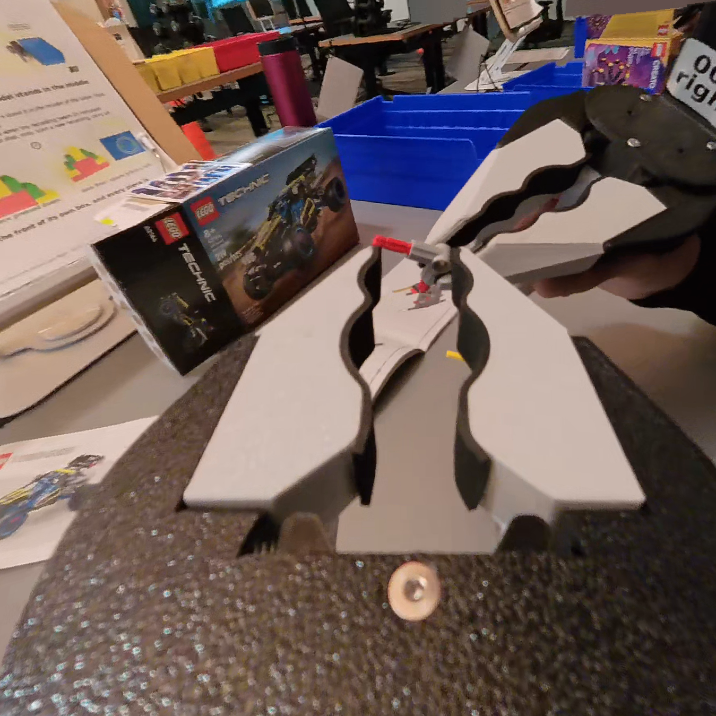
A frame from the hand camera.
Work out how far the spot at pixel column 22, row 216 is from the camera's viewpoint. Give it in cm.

Around 38.5 centimetres.

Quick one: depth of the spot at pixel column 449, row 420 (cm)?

I'd say 31.3 centimetres.

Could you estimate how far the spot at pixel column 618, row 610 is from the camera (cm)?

Close to 4.9 centimetres.

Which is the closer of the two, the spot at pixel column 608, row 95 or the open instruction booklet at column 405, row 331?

The spot at pixel column 608, row 95 is in front.

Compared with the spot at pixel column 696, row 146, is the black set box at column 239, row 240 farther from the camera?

Yes.

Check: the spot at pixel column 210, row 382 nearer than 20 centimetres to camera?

Yes.

